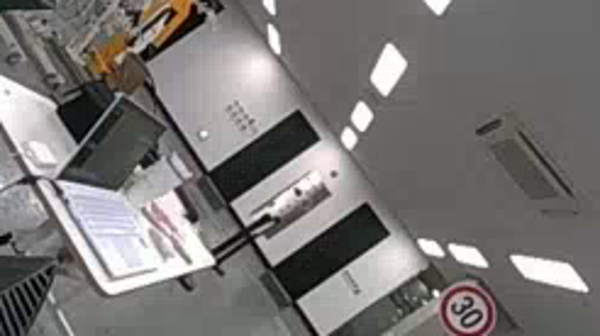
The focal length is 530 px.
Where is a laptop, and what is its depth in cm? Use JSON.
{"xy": [125, 132], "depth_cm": 124.3}
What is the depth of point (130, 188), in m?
1.541
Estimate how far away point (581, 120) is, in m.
3.022
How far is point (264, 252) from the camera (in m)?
8.896
